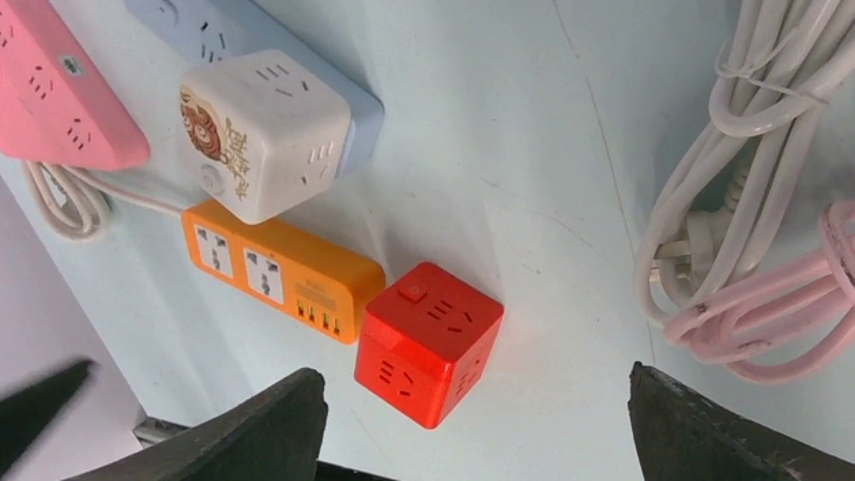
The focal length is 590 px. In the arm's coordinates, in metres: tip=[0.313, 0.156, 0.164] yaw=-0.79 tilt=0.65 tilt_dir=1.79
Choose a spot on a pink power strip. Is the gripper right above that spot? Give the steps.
Pink power strip: pixel (63, 123)
Where the gripper would land: (651, 206)
Error right in the picture ≈ -0.429 m
Error up in the picture ≈ -0.015 m (measured parallel to the ground, though from here the point appears above the landing spot)
Picture right, in the arm's axes = (cos(yaw), sin(yaw)) = (cos(-0.79), sin(-0.79)) = (0.704, -0.710)
Picture up, in the arm's axes = (-sin(yaw), cos(yaw)) = (0.710, 0.704)
Move = error right × picture right + error up × picture up = -0.429 × (0.704, -0.710) + (-0.015) × (0.710, 0.704) = (-0.313, 0.294) m
New position = tip + move = (0.313, 0.156) + (-0.313, 0.294) = (0.000, 0.450) m
Length of the move = √((-0.313)² + 0.294²) = 0.429 m
Lined up (within 0.02 m)? 0.429 ≥ 0.02, so no
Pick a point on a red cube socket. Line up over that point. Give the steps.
Red cube socket: pixel (432, 320)
Where the gripper would land: (651, 206)
Error right in the picture ≈ -0.100 m
Error up in the picture ≈ -0.078 m
Picture right, in the arm's axes = (cos(yaw), sin(yaw)) = (cos(-0.79), sin(-0.79)) = (0.704, -0.710)
Picture up, in the arm's axes = (-sin(yaw), cos(yaw)) = (0.710, 0.704)
Move = error right × picture right + error up × picture up = -0.100 × (0.704, -0.710) + (-0.078) × (0.710, 0.704) = (-0.126, 0.016) m
New position = tip + move = (0.313, 0.156) + (-0.126, 0.016) = (0.187, 0.172) m
Length of the move = √((-0.126)² + 0.016²) = 0.127 m
Already lined up (within 0.02 m)? 0.127 ≥ 0.02, so no
